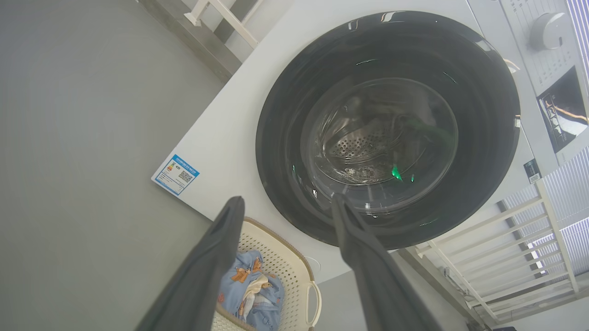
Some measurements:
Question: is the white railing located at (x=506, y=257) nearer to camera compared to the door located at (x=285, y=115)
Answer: No.

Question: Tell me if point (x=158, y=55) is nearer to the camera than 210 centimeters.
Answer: Yes.

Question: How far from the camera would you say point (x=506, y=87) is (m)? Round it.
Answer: 0.34 meters.

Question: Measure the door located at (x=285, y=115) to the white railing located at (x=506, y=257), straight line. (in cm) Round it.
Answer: 256 centimeters.

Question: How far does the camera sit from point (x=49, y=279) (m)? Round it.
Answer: 0.34 meters.

